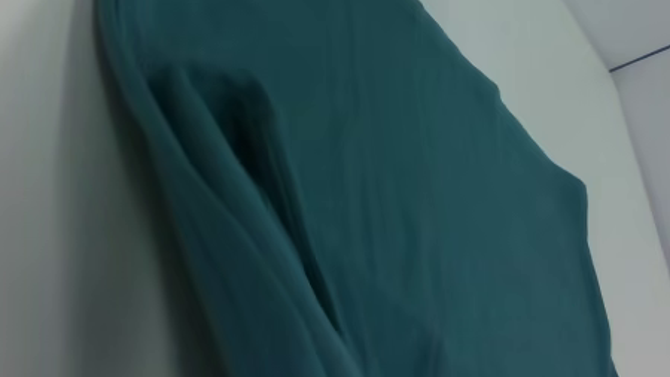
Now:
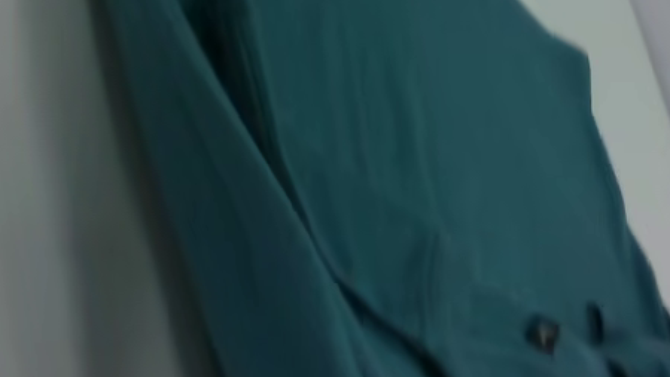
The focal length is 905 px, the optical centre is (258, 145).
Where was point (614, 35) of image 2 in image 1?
[623, 205]
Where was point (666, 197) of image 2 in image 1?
[668, 374]
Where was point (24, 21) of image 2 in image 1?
[87, 186]
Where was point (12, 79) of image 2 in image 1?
[72, 242]
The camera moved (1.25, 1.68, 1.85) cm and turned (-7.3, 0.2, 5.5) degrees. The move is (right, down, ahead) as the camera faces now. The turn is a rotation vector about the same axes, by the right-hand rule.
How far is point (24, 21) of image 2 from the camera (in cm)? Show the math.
In image 1: (87, 186)
Lens distortion: small
Without the rotation = (87, 186) rotated by (7.3, -0.2, -5.5) degrees = (83, 87)
Shift in y = 87 − 21 = 66 px
Pixels from centre = 87 − 145 = -58 px
Depth = (focal length × move down − pixels from centre × move ahead) / shift = (905 × 1.68 − (-58) × 1.85) / 66 = (1520.4 − (-107.3)) / 66 = 1627.7 / 66 = 24.7 cm
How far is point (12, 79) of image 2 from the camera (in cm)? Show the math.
In image 1: (72, 242)
Lens distortion: small
Without the rotation = (72, 242) rotated by (7.3, -0.2, -5.5) degrees = (75, 144)
Shift in y = 144 − 79 = 65 px
Pixels from centre = 144 − 145 = -1 px
Depth = (focal length × move down − pixels from centre × move ahead) / shift = (905 × 1.68 − (-1) × 1.85) / 65 = (1520.4 − (-1.85)) / 65 = 1522.25 / 65 = 23.4 cm
